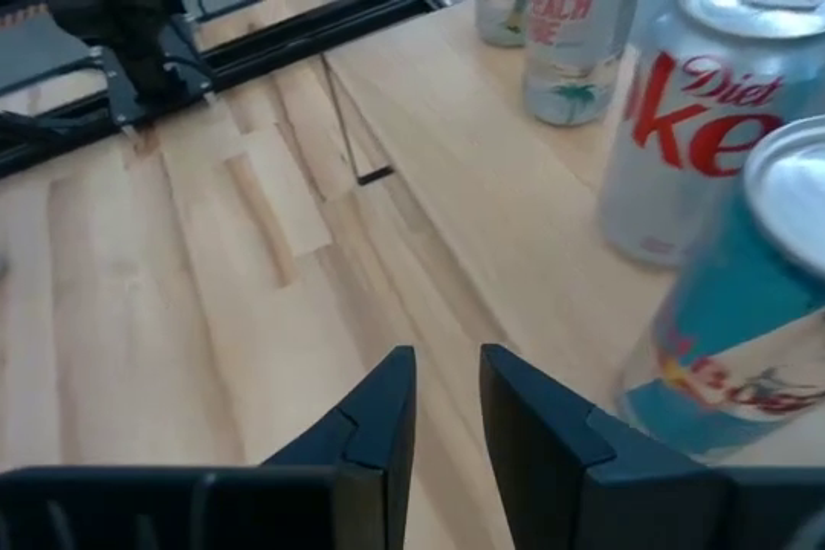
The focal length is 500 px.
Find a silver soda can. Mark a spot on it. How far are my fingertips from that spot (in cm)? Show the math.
Where the fingertips would meet: at (454, 363), depth ~ 10.9 cm
Silver soda can: at (578, 29), depth ~ 25.9 cm
Ahead = object depth - fingertip depth = 25.9 - 10.9 = 15.0 cm
Right of the fingertips ~ 8.0 cm
Down from the fingertips ~ -14.9 cm
Total distance = sqrt(ahead**2 + right**2 + down**2) = sqrt(15.0**2 + 8.0**2 + (-14.9)**2) = 22.6 cm
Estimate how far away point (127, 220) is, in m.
0.534
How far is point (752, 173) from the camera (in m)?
0.117
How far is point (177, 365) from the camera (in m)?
0.429
